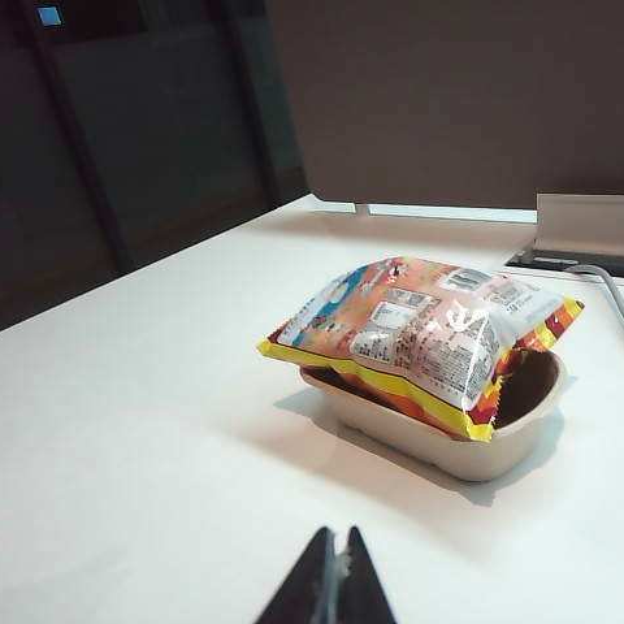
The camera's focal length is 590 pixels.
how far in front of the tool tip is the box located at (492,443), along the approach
18.2 centimeters forward.
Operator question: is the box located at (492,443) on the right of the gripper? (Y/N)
Y
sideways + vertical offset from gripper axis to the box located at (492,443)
6.0 centimeters right; 15.5 centimeters down.
